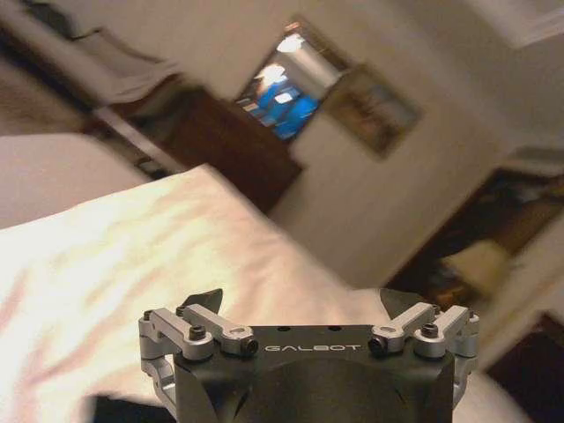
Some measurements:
(1) From the camera's viewpoint, is the surface at x=59, y=204 closer in than the surface at x=307, y=118?
Solution: Yes.
(2) depth from camera for the surface at x=372, y=115
Answer in a sentence.
Solution: The camera depth at the surface at x=372, y=115 is 11.1 feet.
(3) How much extra depth does the surface at x=233, y=143 have over the surface at x=220, y=248? Answer in a sentence.
Solution: From the camera, the surface at x=233, y=143 is more distant than the surface at x=220, y=248 by 6.3 feet.
(4) Any idea how far the surface at x=220, y=248 is from the surface at x=233, y=143? Answer in a sentence.
Solution: From the surface at x=220, y=248 to the surface at x=233, y=143 it is 6.8 feet.
(5) Estimate how far from the lens the surface at x=392, y=122 is. Answer in a sentence.
Solution: The camera depth at the surface at x=392, y=122 is 11.1 feet.
